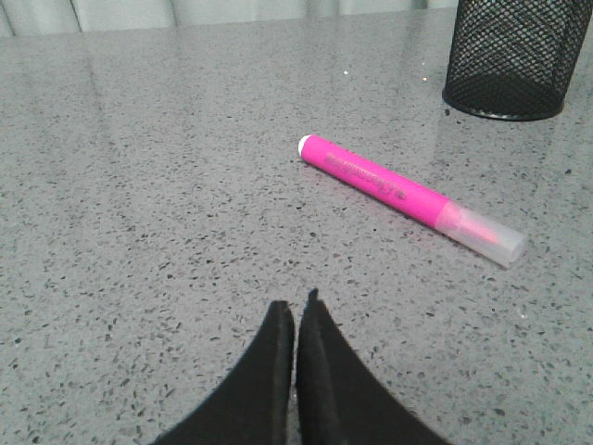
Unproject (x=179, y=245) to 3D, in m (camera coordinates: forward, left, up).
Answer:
(0.204, 0.053, -0.019)

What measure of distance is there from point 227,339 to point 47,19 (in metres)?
0.54

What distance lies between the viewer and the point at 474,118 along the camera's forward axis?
29.7 centimetres

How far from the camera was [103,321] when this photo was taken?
17.2cm

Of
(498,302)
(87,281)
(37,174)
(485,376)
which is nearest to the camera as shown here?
(485,376)

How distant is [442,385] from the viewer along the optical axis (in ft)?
0.47

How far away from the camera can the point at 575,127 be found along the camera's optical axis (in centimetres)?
27.8

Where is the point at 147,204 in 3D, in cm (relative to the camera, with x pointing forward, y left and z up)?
(23.2, 7.6, -0.1)

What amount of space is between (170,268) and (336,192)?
0.09 metres

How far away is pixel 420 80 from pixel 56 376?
0.31m

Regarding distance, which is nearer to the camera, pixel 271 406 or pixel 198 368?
pixel 271 406

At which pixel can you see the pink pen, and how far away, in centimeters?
(407, 197), 21.1 centimeters

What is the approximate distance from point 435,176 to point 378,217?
0.159ft

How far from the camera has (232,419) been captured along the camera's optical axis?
0.06 metres

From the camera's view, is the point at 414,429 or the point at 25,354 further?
the point at 25,354

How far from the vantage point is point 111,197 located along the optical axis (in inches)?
9.40

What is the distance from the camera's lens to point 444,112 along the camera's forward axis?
305mm

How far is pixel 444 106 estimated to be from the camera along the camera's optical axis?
31.4cm
